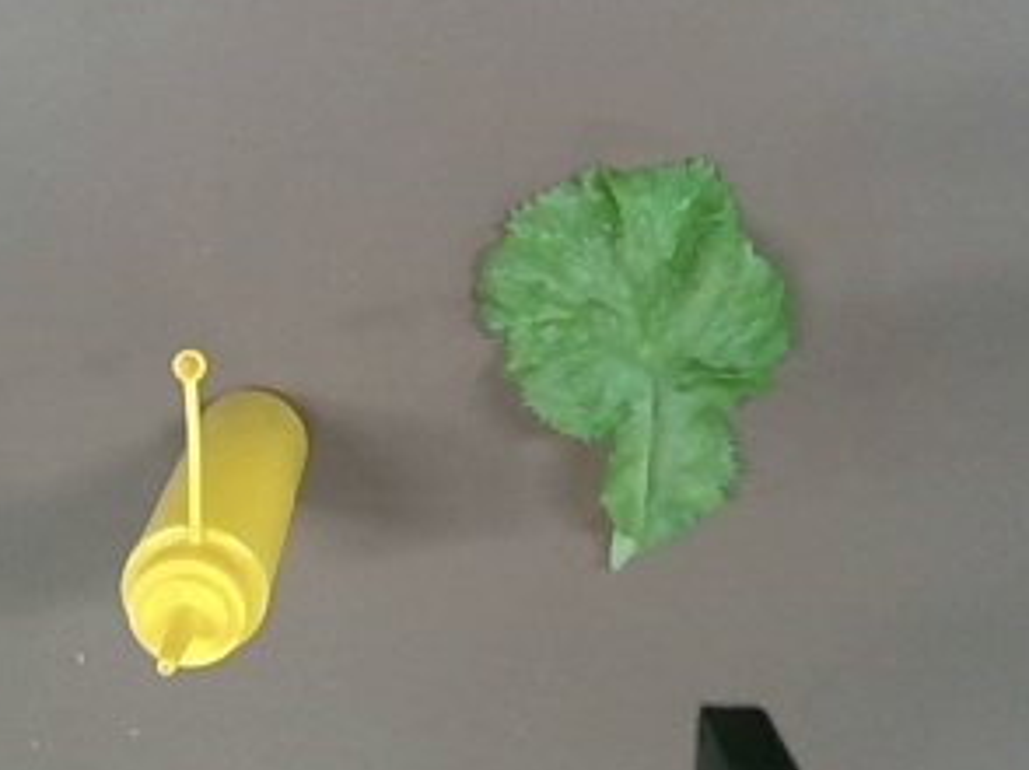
(1) If the arm picks up the leaf seen at (628, 299) and sets it down on the yellow squeeze bottle seen at (201, 568), is its sideways motion in the image rightward?
Solution: no
(2) Project the centers of the leaf seen at (628, 299) and the yellow squeeze bottle seen at (201, 568) onto the image's horizontal axis. Which end of the resulting interval, right or left, comes from the leaf seen at (628, 299)?
Solution: right
(3) Moving straight from the camera at a steady speed, which of the leaf seen at (628, 299) or the yellow squeeze bottle seen at (201, 568) would be reached later?
Solution: the leaf
